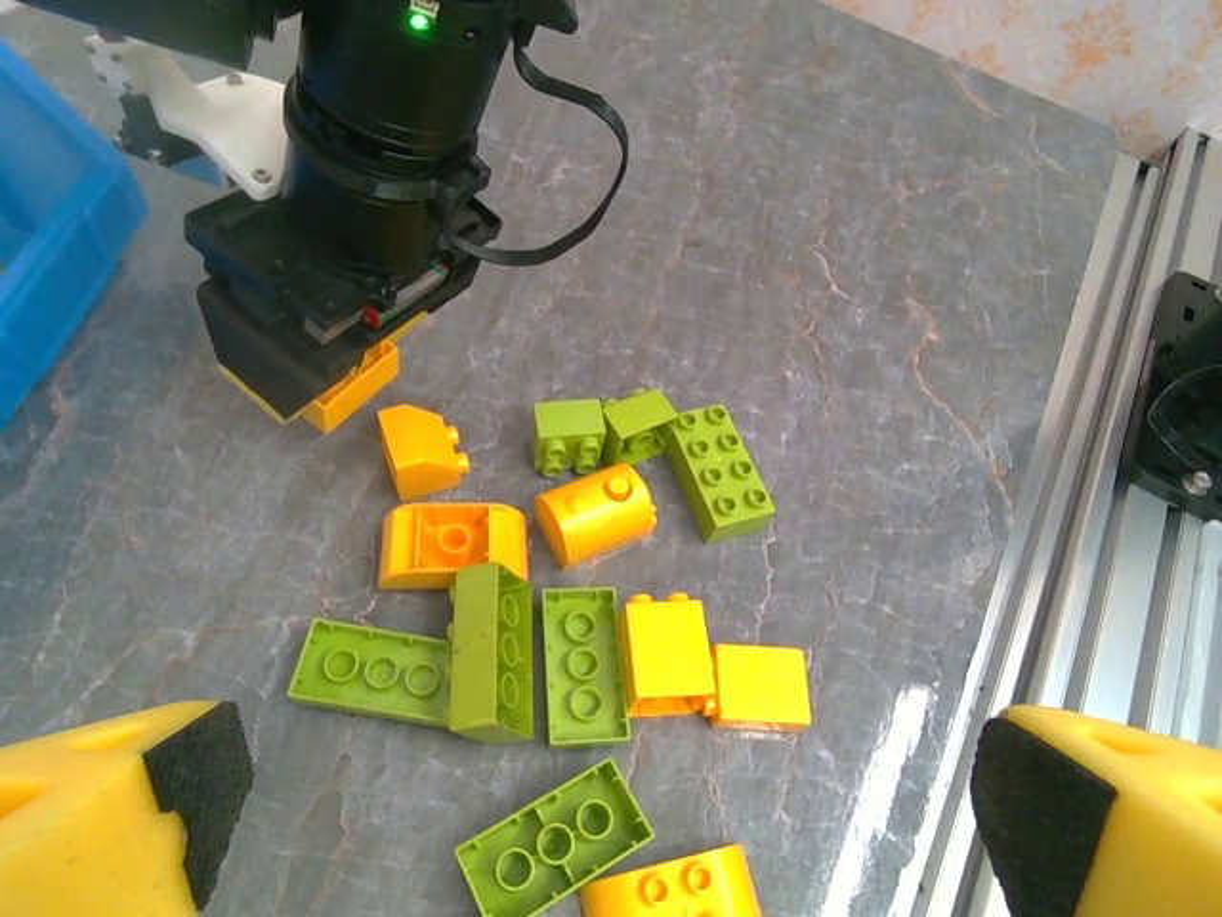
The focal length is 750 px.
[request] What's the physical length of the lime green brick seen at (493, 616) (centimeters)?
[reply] About 6.7 centimeters.
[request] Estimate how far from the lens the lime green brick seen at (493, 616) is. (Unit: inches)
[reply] About 11.3 inches.
